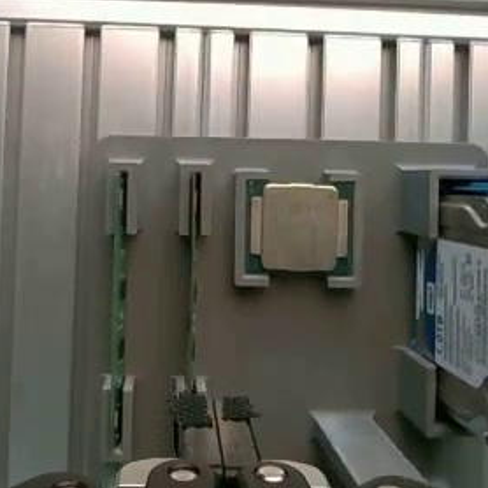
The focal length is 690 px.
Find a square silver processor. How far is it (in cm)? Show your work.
Pixel: (297, 213)
Edges: (297, 185), (297, 271)
Apparent size = 271 - 185 = 86 px
True size ≈ 4.3 cm
Distance from the camera = focal length × true size / apparent size = 690 × 4.3 / 86 = 34.5 cm
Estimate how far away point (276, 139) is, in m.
0.362
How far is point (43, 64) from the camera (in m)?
0.368
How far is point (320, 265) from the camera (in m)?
0.345
